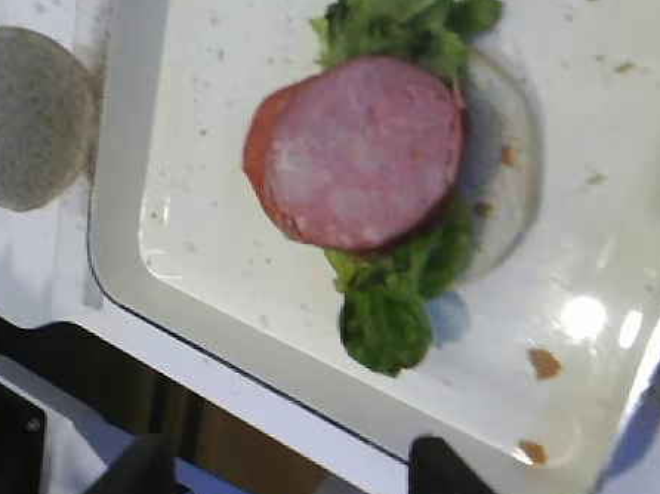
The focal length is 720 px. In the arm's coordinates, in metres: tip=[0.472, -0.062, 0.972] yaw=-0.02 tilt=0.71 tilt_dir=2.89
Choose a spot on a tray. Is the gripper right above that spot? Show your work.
Tray: at (616, 56)
Spot straight below the gripper: (289, 440)
Offset right in the image ≈ 0.002 m
Offset up in the image ≈ 0.073 m
Image right, in the arm's axes = (cos(yaw), sin(yaw)) = (cos(-0.02), sin(-0.02)) = (1.000, -0.020)
Image up, in the arm's axes = (-sin(yaw), cos(yaw)) = (0.020, 1.000)
Move = offset right × image right + offset up × image up = 0.002 × (1.000, -0.020) + 0.073 × (0.020, 1.000) = (0.003, 0.073) m
Target = tip + move = (0.472, -0.062) + (0.003, 0.073) = (0.475, 0.011) m
Distance to move = √(0.003² + 0.073²) = 0.073 m
Lined up (within 0.02 m)? 0.073 ≥ 0.02, so no
